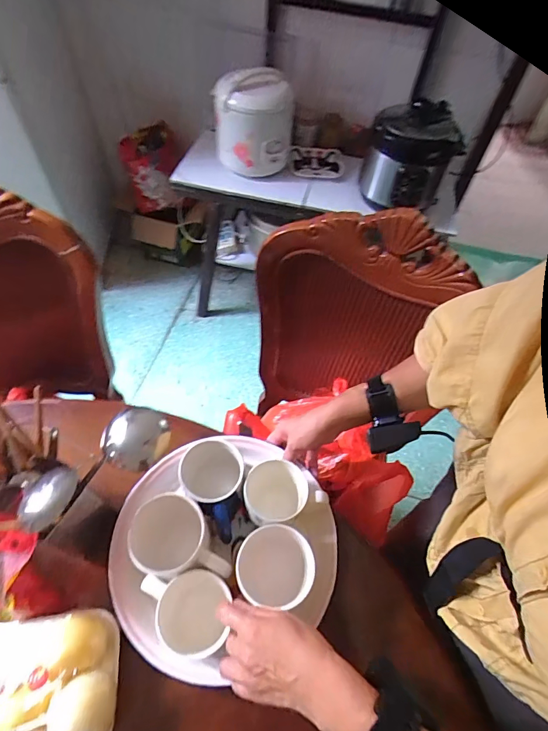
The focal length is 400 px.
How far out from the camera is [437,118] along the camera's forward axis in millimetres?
1196

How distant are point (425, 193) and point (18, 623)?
1.376 m

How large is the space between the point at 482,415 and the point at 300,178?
4.204ft

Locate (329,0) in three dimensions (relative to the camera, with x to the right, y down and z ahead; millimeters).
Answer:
(172, -1137, 1238)

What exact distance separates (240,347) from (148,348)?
15.65 inches

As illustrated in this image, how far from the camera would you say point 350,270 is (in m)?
0.698

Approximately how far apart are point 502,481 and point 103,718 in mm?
464

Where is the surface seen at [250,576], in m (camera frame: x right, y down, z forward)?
(-0.030, 0.266, 0.501)

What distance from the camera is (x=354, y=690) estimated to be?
336mm

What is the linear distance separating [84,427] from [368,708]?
0.554 metres

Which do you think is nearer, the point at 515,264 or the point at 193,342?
the point at 193,342

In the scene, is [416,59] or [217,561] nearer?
[217,561]

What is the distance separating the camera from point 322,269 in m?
0.715

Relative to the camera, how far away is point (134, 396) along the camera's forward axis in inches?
61.29

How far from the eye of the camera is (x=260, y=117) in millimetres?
1403

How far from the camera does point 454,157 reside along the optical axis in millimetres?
1266

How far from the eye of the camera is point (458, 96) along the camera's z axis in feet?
3.909

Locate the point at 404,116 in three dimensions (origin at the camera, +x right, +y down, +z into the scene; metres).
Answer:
(0.385, -0.734, 1.171)

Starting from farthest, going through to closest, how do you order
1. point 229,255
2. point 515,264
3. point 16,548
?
point 515,264, point 229,255, point 16,548

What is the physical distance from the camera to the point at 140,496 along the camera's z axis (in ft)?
1.839

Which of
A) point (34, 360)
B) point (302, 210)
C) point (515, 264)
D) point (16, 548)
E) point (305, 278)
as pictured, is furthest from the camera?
point (515, 264)

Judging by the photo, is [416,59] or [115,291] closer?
[416,59]

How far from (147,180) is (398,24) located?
44.25 inches
